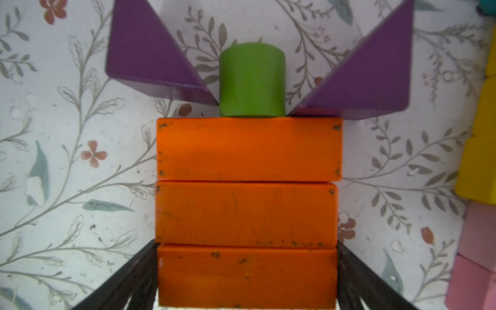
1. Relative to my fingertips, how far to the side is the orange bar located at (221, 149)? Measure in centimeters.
1.2 left
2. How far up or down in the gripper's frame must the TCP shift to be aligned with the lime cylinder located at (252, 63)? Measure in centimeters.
8.6 up
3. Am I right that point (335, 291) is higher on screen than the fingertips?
no
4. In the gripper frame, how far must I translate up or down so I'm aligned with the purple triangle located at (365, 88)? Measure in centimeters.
7.8 up
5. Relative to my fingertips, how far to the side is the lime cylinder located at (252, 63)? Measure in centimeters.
0.2 right
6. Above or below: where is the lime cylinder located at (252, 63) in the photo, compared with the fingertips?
above
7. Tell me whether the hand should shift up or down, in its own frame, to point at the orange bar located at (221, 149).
up
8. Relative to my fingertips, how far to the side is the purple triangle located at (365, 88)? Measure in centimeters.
4.5 right
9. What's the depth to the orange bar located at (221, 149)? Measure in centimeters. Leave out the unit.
8.3
